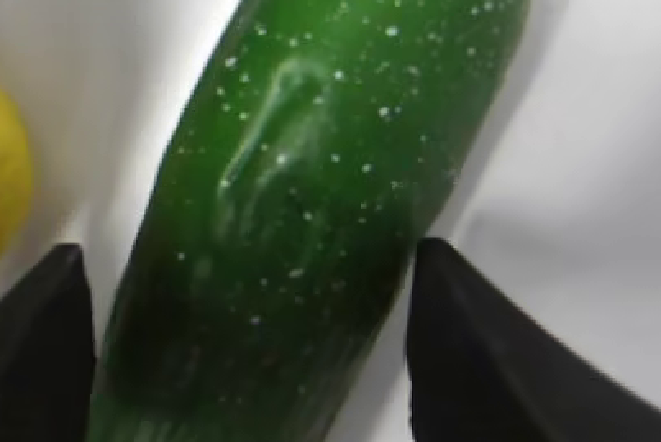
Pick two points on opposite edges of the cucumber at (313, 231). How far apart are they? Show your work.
Real size: about 4.1 cm
Edge pixels: (162, 156), (403, 276)
Apparent size = sqrt((403 - 162)^2 + (276 - 156)^2) = 269 px
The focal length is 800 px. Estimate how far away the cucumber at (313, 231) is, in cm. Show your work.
Distance = focal length * real size / apparent size = 800 * 4.1 / 269 = 12.2 cm
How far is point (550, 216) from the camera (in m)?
0.143
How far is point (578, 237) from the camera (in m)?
0.142
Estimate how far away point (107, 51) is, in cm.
16.7
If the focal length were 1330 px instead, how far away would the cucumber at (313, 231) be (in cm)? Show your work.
Distance = focal length * real size / apparent size = 1330 * 4.1 / 269 = 20.3 cm
